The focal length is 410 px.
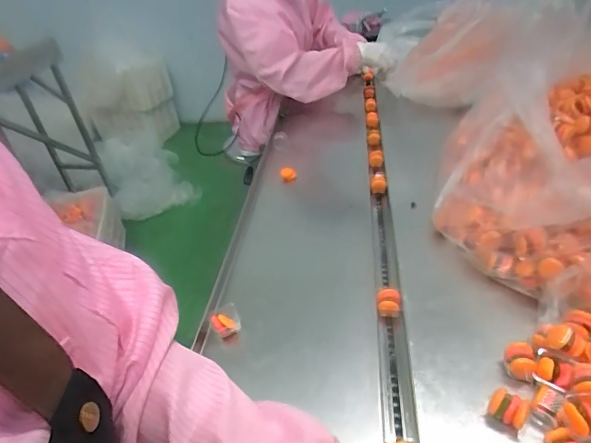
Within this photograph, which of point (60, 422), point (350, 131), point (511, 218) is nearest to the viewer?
point (60, 422)

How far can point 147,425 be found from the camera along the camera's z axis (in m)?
0.318

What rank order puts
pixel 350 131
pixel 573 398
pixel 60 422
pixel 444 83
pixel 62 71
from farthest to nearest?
1. pixel 62 71
2. pixel 350 131
3. pixel 444 83
4. pixel 573 398
5. pixel 60 422

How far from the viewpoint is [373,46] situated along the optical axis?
90.8 cm

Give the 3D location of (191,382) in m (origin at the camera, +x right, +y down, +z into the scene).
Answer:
(-0.086, 0.134, 0.338)

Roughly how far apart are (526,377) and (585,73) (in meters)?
0.501

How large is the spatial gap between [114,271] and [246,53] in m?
0.870

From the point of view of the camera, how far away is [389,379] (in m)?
0.490

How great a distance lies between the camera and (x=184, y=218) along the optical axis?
2.109m

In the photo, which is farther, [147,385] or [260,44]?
[260,44]

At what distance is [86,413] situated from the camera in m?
0.228

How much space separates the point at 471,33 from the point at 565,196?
0.458 m

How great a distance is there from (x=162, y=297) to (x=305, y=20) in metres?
1.083

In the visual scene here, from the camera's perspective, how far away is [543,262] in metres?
0.505

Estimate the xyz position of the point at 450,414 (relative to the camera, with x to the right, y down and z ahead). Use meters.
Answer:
(0.162, 0.202, 0.427)

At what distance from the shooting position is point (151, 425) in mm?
317

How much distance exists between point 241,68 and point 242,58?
5.9cm

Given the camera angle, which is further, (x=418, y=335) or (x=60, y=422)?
(x=418, y=335)

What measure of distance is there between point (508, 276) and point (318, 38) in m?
1.019

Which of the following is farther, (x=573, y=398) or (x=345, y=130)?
(x=345, y=130)

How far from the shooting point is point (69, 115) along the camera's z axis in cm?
211.4

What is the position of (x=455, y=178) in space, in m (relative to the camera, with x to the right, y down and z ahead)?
(0.250, -0.068, 0.640)

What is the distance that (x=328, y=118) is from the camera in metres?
1.153
